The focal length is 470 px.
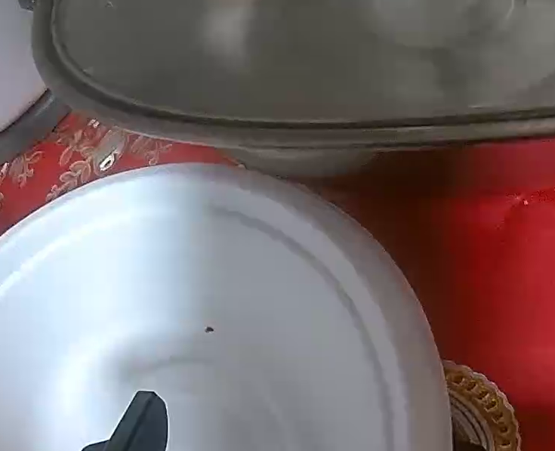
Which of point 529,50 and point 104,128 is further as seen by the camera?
point 104,128

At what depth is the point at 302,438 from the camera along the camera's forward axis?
11.3 cm

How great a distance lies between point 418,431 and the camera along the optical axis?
73 mm

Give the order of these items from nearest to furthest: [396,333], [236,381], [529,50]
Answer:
[396,333]
[236,381]
[529,50]

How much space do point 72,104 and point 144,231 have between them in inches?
1.77

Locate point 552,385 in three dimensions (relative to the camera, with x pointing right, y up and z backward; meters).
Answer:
(0.075, -0.042, -0.106)

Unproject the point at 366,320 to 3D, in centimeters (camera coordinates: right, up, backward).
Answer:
(1.8, -1.9, -9.1)

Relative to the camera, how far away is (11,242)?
0.131 m

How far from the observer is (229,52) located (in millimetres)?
180

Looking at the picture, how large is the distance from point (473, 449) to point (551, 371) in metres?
0.044

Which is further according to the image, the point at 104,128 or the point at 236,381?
the point at 104,128

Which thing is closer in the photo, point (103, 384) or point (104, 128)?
point (103, 384)

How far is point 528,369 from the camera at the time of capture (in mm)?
110

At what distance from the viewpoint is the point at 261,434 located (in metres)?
0.122

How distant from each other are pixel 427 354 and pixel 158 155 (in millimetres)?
149

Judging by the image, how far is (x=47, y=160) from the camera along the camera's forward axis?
0.763 ft

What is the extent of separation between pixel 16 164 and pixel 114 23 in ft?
0.469

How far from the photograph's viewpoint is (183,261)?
0.131m

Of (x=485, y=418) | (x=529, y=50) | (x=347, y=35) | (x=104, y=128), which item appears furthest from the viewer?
(x=104, y=128)

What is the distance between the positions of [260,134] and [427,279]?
79 mm

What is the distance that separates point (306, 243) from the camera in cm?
10.5

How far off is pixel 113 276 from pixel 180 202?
0.117 ft

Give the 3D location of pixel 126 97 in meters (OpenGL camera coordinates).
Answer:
(-0.033, 0.028, -0.095)
